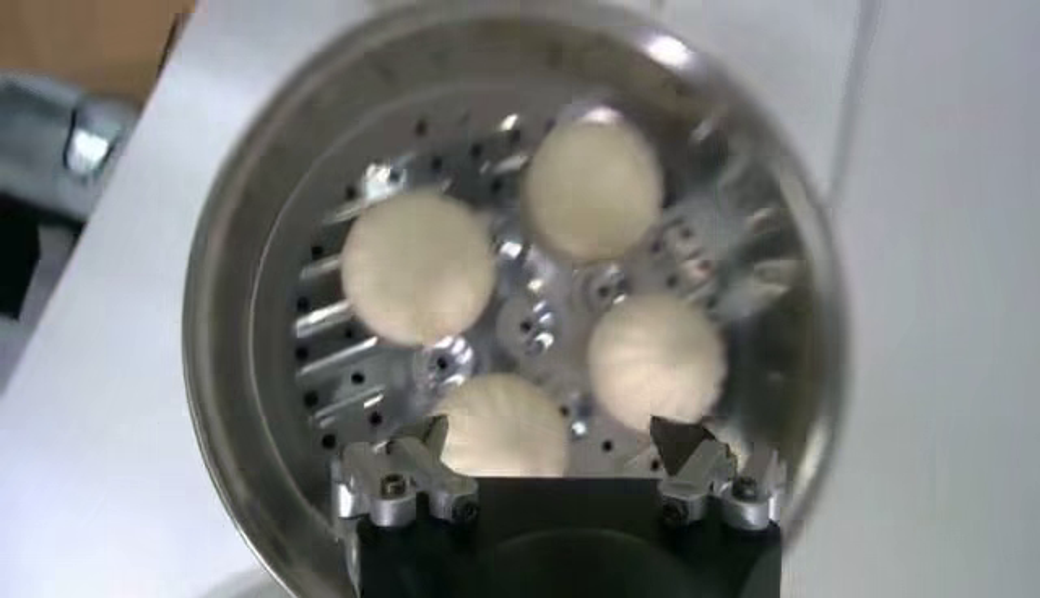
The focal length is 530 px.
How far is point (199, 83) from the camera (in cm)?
41.3
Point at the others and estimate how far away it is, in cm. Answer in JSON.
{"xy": [416, 265], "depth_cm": 24.7}
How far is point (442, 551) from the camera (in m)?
0.130
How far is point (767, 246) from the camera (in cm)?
28.5
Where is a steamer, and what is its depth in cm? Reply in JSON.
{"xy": [228, 327], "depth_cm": 22.8}
